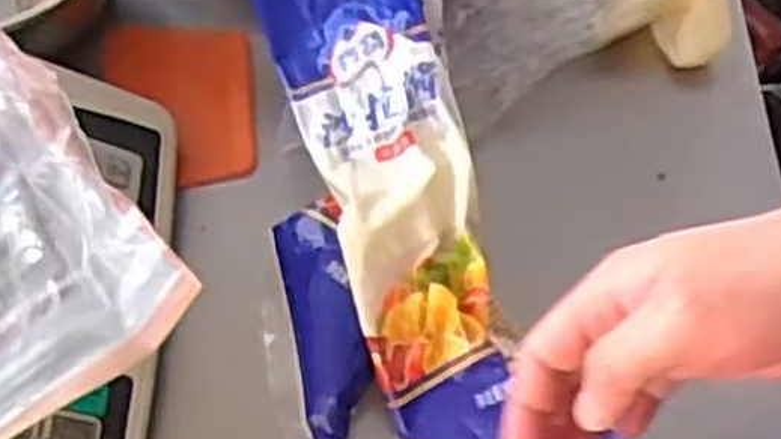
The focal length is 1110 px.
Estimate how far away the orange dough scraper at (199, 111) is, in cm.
69.5
